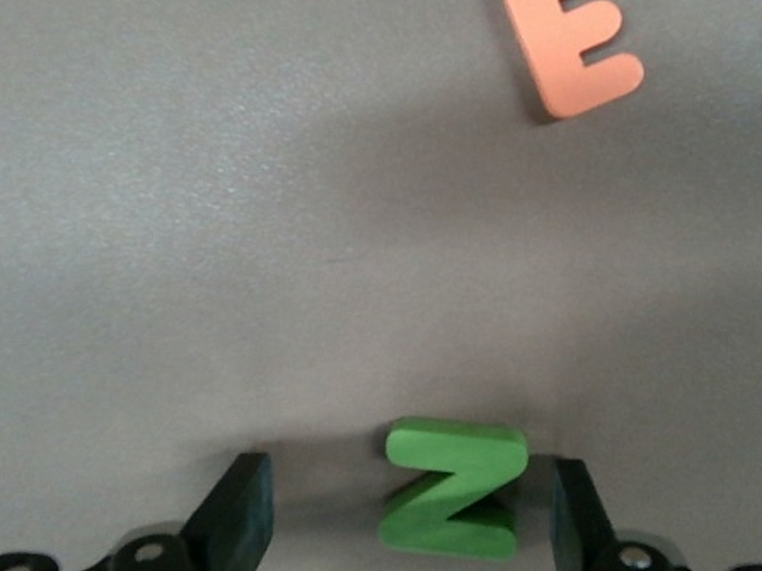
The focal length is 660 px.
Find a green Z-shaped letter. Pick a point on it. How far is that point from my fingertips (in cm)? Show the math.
Where the fingertips would meet: at (410, 504), depth: about 16.4 cm
Green Z-shaped letter: at (433, 519), depth: about 15.1 cm
Ahead = object depth - fingertip depth = 15.1 - 16.4 = -1.3 cm
Right of the fingertips: about 0.6 cm
Down from the fingertips: about -0.1 cm
Distance = sqrt(ahead^2 + right^2 + down^2) = sqrt((-1.3)^2 + 0.6^2 + (-0.1)^2) = 1.4 cm
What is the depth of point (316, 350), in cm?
15.2
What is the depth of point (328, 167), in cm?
14.5
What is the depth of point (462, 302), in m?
0.149
